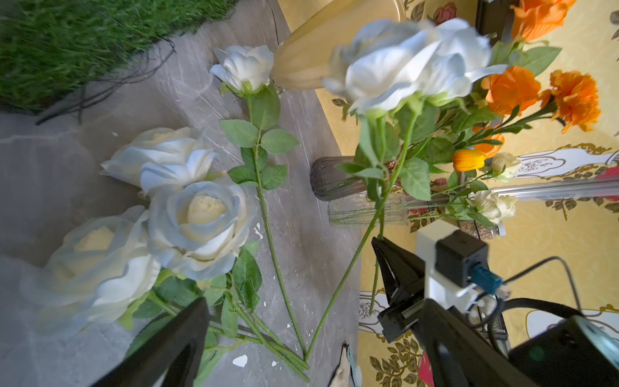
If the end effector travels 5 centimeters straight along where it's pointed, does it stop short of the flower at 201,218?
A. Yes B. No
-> A.
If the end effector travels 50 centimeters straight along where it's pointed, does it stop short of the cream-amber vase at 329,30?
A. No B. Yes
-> A.
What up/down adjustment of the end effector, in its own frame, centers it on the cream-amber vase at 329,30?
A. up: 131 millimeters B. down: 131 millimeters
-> A.
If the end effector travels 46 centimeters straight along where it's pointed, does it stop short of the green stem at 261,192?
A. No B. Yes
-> A.
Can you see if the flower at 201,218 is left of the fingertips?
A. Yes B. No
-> A.
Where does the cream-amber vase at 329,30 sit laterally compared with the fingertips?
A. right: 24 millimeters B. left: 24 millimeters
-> A.
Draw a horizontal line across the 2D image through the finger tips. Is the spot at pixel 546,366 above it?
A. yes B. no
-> B.
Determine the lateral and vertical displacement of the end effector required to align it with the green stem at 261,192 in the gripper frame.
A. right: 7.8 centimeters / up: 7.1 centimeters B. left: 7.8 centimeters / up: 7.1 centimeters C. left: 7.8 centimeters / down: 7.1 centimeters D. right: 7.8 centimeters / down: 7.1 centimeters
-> C.
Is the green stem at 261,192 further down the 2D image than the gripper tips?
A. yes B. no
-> B.
